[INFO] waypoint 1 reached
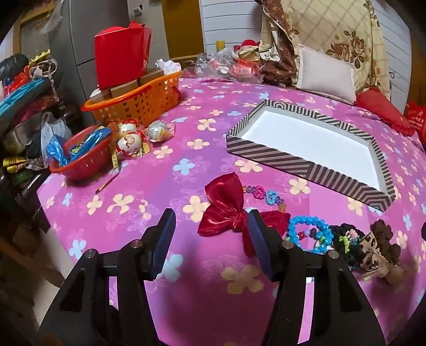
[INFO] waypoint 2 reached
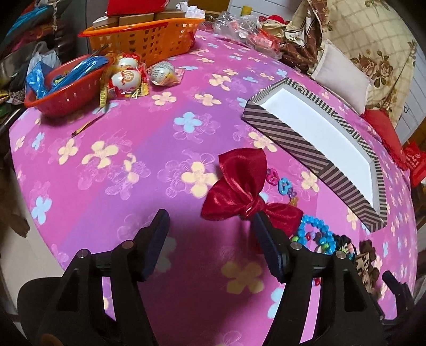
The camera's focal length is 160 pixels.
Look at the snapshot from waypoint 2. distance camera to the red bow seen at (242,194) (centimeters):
15
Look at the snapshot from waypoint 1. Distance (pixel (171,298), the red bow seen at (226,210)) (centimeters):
12
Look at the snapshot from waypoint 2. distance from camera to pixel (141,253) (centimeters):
7
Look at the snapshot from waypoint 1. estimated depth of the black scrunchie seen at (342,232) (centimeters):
14
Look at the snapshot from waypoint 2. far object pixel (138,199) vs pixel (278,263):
pixel (138,199)
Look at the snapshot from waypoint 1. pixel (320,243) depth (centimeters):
15
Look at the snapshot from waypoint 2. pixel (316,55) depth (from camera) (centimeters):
61
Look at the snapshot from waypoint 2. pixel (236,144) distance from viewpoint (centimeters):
21
